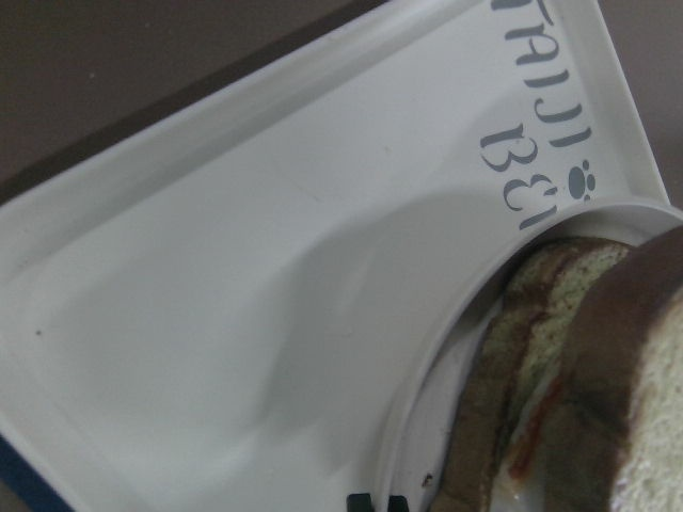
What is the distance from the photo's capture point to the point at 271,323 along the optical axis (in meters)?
0.160

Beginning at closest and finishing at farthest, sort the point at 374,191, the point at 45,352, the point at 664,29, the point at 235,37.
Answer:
the point at 45,352
the point at 235,37
the point at 374,191
the point at 664,29

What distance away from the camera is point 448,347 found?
16.6 cm

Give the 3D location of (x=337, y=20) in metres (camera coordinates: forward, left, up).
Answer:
(0.169, 0.001, 0.081)

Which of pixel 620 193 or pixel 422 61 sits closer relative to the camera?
pixel 422 61

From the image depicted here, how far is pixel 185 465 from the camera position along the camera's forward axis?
0.483 ft

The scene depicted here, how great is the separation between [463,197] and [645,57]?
0.480 ft

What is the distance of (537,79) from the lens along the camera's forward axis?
0.709ft

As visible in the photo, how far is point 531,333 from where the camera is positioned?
6.20 inches

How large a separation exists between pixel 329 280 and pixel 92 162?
0.080 metres

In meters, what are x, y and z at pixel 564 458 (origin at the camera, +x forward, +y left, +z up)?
(0.135, -0.061, -0.054)

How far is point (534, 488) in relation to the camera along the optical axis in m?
0.141

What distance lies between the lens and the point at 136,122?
0.459 ft

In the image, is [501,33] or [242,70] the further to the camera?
[501,33]

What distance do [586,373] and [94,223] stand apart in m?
0.140

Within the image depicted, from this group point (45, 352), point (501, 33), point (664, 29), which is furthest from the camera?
point (664, 29)

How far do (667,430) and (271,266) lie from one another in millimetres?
119

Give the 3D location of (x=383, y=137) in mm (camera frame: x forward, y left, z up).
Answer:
(179, -15, 44)

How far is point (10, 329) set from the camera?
4.85 inches

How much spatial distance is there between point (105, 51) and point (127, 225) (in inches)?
1.89

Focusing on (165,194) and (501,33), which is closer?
(165,194)

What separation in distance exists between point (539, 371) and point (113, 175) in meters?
0.136

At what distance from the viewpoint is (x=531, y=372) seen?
153mm
